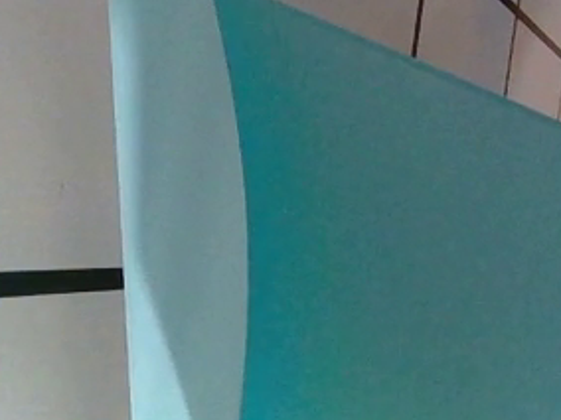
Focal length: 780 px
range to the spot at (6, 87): 111 millimetres
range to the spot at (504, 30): 315 millimetres
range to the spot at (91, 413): 135 millimetres
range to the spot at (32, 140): 116 millimetres
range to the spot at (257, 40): 108 millimetres
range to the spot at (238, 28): 107 millimetres
